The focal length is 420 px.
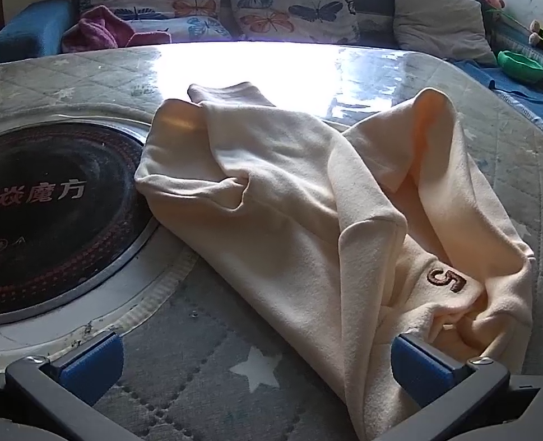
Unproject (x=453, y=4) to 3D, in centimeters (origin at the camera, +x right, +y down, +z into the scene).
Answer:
(99.2, -117.8, 190.1)

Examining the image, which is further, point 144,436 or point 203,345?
point 203,345

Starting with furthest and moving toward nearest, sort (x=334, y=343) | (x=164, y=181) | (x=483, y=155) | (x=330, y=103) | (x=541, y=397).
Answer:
(x=330, y=103), (x=483, y=155), (x=164, y=181), (x=334, y=343), (x=541, y=397)

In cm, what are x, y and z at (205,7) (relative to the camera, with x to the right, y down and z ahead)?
(-27.7, -92.1, 162.2)

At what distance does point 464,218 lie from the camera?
0.212 metres

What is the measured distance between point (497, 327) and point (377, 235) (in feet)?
0.242

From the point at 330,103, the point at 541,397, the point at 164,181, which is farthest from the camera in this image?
the point at 330,103

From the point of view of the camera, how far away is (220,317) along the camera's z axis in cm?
21.5

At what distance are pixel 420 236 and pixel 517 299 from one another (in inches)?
4.70

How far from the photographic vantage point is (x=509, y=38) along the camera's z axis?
1.989 metres

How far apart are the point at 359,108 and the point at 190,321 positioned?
0.319 m

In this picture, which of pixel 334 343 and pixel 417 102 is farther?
pixel 417 102

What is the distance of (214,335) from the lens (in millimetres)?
205

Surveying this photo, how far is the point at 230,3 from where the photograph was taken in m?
1.669

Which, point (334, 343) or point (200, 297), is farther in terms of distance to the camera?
point (200, 297)

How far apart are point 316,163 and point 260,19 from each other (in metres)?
1.636

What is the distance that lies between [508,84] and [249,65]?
172.5 cm

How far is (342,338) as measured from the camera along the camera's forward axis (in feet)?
0.604

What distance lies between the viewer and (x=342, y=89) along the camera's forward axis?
0.474 meters

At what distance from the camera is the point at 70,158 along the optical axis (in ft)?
1.057

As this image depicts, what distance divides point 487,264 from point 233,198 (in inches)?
5.87

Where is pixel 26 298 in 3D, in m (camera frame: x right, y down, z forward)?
(-0.142, 0.045, 0.210)

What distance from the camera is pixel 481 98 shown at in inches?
21.18
